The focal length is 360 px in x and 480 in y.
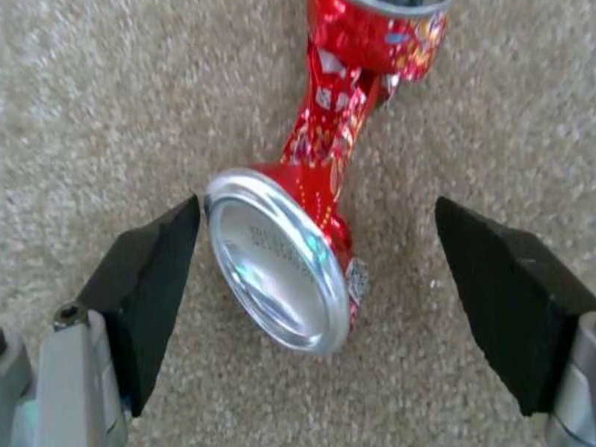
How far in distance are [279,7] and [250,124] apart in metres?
0.046

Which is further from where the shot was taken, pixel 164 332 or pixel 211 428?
pixel 211 428

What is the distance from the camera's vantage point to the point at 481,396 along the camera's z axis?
5.57 inches

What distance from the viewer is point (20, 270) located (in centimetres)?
15.7

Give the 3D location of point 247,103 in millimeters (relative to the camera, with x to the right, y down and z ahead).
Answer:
(-23, -41, 162)

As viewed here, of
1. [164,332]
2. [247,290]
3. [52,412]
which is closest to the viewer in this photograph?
[52,412]

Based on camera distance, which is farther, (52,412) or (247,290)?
(247,290)

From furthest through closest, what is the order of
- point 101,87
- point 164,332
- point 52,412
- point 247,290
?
point 101,87 > point 247,290 > point 164,332 > point 52,412

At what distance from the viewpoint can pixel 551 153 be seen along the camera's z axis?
15.3 centimetres

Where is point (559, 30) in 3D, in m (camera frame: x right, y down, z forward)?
(0.116, -0.064, 0.160)

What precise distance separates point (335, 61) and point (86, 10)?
13.0 cm

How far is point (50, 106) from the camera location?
16.8cm

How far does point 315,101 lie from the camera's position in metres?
0.138

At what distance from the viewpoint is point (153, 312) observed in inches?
3.76

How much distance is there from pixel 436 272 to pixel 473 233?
37 millimetres

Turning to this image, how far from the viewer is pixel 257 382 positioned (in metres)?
0.146

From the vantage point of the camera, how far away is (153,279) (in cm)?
9.6

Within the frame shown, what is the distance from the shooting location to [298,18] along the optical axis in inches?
6.59

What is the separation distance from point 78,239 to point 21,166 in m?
0.041

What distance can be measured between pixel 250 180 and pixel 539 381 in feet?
0.288

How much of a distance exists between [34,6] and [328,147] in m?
0.164

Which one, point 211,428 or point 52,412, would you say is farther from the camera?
point 211,428

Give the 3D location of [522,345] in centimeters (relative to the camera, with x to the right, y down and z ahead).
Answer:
(5.8, 2.3, 9.3)
